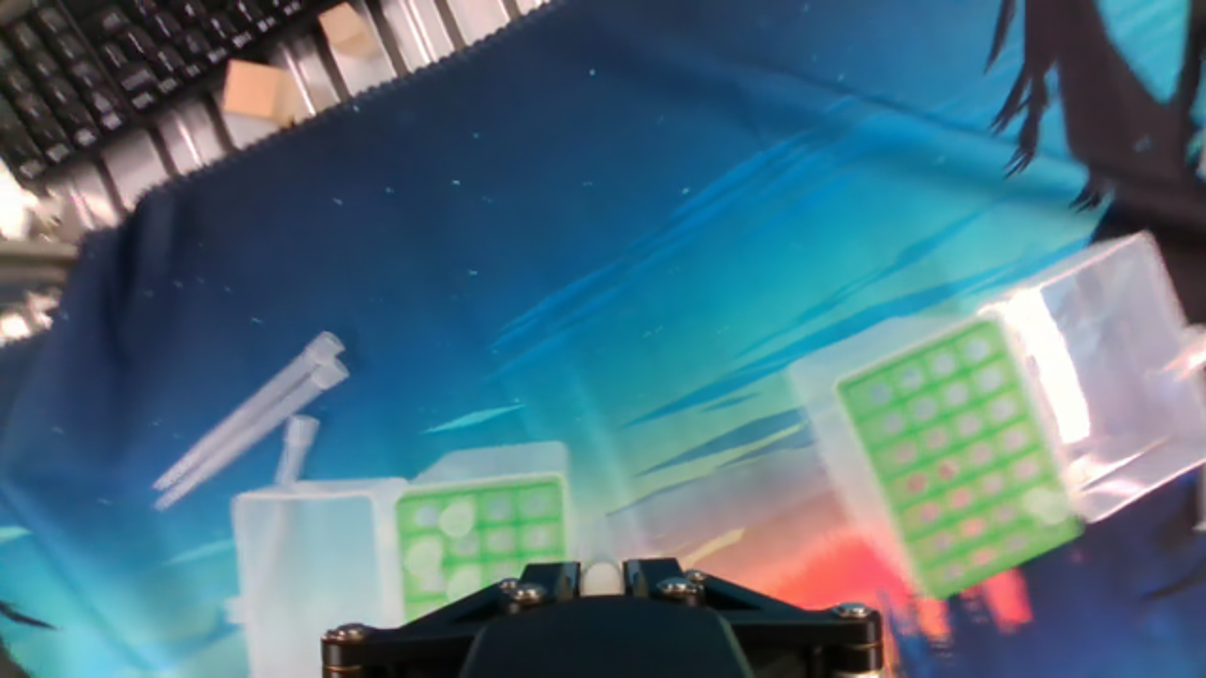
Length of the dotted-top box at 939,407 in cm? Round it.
It comes to about 12 cm.
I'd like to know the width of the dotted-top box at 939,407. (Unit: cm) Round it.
Close to 8 cm.
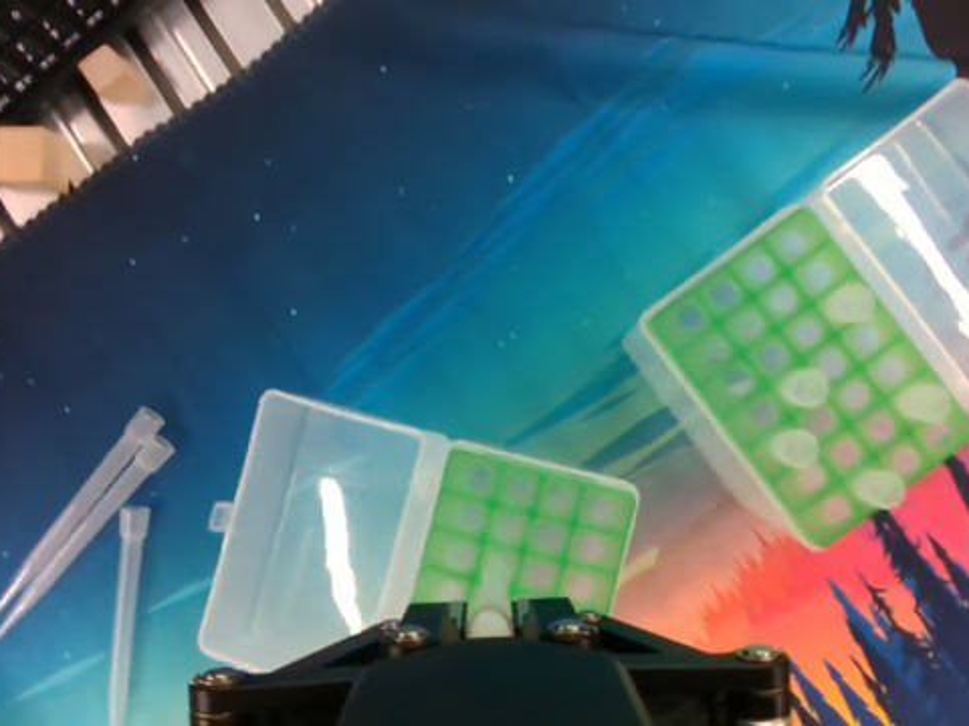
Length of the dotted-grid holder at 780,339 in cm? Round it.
It comes to about 12 cm.
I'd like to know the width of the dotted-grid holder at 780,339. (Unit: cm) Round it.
Close to 8 cm.
